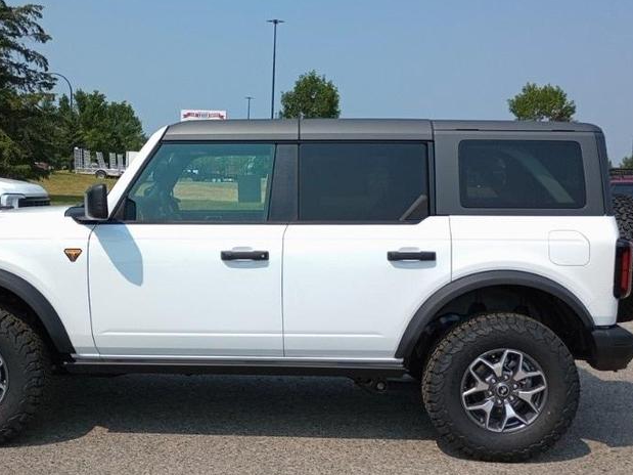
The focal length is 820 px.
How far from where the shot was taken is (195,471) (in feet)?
14.3

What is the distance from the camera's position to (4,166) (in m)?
22.3

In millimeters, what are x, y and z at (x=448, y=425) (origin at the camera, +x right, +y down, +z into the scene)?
(731, 1042, 4580)

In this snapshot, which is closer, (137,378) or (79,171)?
(137,378)

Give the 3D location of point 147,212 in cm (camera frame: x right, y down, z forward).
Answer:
(-98, -15, 473)

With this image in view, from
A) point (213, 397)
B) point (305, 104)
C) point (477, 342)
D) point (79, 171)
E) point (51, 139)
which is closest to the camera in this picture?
point (477, 342)

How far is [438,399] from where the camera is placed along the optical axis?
4.58 meters

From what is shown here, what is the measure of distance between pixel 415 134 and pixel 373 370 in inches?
54.2

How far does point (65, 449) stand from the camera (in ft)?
15.2

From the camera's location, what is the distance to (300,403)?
5745mm

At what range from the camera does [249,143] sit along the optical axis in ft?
15.8

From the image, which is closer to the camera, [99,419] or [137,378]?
[99,419]

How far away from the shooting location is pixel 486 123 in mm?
4883

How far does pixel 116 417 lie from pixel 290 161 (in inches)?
80.6

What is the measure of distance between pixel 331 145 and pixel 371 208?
43 centimetres

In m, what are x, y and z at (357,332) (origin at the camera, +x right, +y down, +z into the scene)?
(0.23, 0.53, 4.62)

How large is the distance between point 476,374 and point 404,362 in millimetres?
399

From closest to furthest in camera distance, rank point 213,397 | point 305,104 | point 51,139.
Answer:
point 213,397
point 51,139
point 305,104

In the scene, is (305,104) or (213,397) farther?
(305,104)

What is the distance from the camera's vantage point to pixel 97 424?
16.8 ft

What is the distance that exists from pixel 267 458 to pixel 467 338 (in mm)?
1312

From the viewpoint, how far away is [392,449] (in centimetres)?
484

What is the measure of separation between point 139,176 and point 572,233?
247cm
